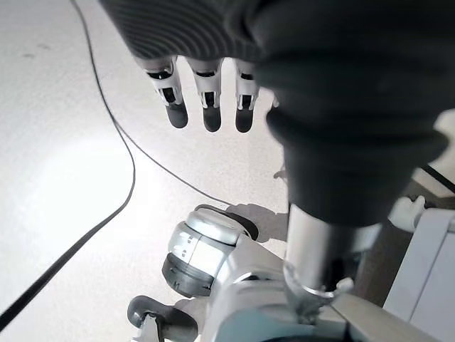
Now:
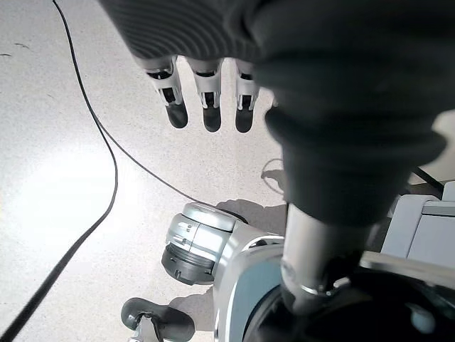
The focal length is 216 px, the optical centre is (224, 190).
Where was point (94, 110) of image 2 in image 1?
[111, 110]
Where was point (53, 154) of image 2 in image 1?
[70, 152]
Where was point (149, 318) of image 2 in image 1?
[153, 318]
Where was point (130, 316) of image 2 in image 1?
[135, 314]
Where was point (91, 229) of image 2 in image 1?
[102, 226]
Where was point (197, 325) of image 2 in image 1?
[201, 327]
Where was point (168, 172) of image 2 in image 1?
[179, 173]
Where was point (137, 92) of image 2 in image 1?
[152, 93]
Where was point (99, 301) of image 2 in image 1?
[108, 296]
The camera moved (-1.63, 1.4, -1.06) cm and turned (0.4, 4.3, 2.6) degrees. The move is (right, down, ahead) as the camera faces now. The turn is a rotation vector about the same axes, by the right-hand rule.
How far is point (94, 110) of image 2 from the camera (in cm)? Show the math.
In image 1: (111, 110)
Lens distortion: small
Without the rotation = (111, 110) rotated by (-0.4, -4.3, -2.6) degrees = (86, 114)
Parallax in x = 86 - 94 = -8 px, too small to triangulate
Estimated depth ≈ 55.1 cm
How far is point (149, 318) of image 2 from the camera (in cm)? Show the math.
In image 1: (153, 318)
Lens distortion: small
Without the rotation = (153, 318) rotated by (-0.4, -4.3, -2.6) degrees = (140, 327)
Parallax in x = 140 - 149 = -9 px, too small to triangulate
Estimated depth ≈ 50.5 cm
